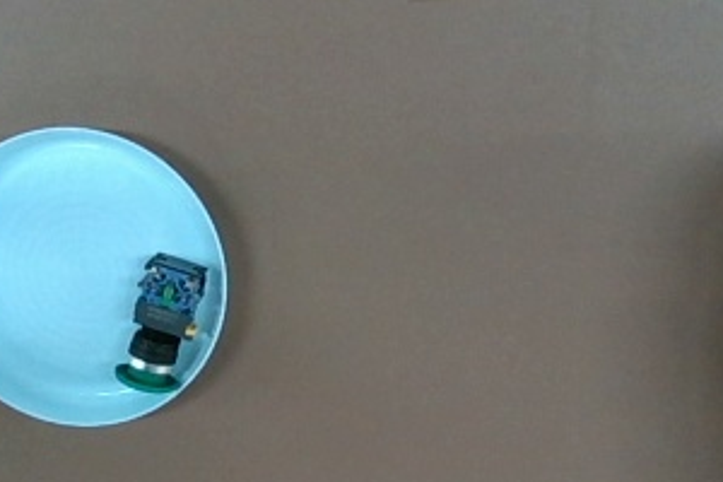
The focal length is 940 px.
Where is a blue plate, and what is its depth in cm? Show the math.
Location: (20, 278)
Edges: (77, 128), (77, 425)
Span in the image = 425 - 128 = 297 px
True span ≈ 18.4 cm
Distance from the camera = focal length · true span / span in the image = 940 · 18.4 / 297 = 58.2 cm
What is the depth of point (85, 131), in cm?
54.1
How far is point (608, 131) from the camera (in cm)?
54.0
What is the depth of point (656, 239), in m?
0.550
